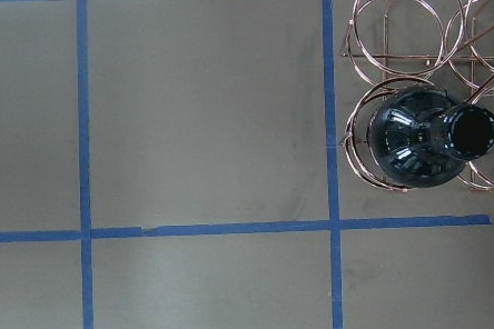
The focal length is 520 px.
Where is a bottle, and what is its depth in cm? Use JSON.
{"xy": [424, 133], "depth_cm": 31.1}
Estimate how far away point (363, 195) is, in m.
0.509
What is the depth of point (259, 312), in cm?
50.8
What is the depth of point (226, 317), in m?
0.508
